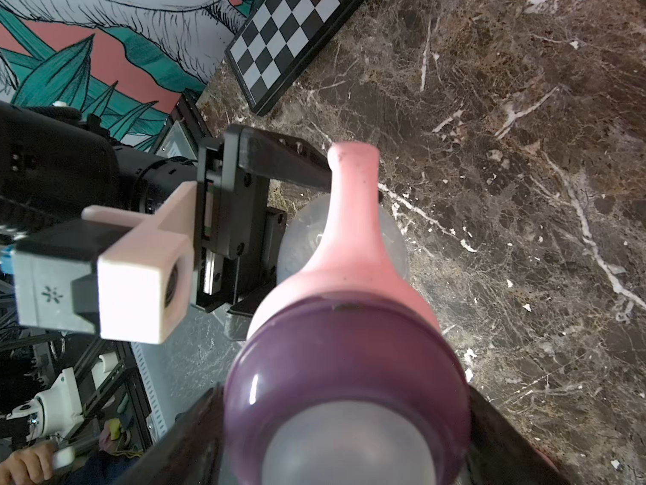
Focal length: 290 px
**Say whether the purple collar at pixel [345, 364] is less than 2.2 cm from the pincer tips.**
no

